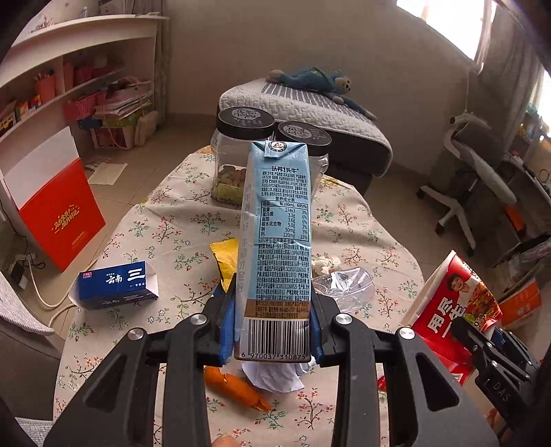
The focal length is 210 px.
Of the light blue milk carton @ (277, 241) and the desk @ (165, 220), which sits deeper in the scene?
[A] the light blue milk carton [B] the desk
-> B
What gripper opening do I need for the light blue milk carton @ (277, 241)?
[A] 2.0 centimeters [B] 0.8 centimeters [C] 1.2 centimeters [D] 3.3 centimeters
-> D
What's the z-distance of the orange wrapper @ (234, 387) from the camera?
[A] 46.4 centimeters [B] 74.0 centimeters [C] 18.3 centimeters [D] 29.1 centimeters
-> C
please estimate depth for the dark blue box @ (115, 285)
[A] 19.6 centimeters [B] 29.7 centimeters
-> A
